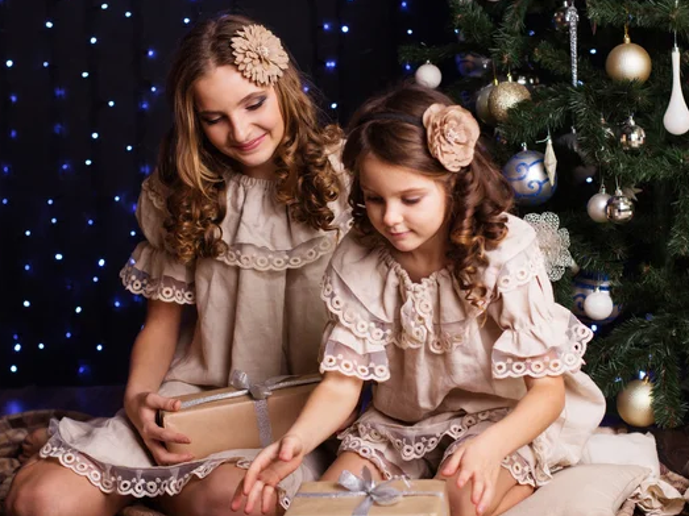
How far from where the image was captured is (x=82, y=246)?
3519mm

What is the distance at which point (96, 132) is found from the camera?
3439mm

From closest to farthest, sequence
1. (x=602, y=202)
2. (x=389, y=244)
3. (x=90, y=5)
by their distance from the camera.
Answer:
1. (x=389, y=244)
2. (x=602, y=202)
3. (x=90, y=5)

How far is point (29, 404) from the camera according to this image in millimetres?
3376

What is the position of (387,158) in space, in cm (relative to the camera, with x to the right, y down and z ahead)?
(7, -17, 176)

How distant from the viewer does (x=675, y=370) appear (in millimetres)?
2582

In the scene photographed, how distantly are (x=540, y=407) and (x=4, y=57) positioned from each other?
2.39 m

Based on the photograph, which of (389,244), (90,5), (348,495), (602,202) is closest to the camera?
(348,495)

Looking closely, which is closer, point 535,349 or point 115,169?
point 535,349

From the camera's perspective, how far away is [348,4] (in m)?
3.29

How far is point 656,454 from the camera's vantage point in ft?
7.47

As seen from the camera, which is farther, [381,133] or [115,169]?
[115,169]

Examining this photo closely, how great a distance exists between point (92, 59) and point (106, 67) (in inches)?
2.0

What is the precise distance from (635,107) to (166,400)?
52.4 inches

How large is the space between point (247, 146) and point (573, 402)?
847mm

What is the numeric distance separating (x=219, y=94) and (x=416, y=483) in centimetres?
87

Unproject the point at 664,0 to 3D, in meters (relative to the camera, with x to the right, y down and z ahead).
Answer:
(0.76, -0.61, 2.45)

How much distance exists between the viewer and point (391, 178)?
1.76 m

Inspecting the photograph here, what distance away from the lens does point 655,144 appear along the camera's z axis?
2540 millimetres

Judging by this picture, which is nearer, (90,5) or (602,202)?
(602,202)

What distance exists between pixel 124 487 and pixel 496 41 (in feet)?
4.70

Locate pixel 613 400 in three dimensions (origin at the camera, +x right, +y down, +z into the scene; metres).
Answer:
(0.76, 0.40, 2.93)

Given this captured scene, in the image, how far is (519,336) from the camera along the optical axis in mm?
1813
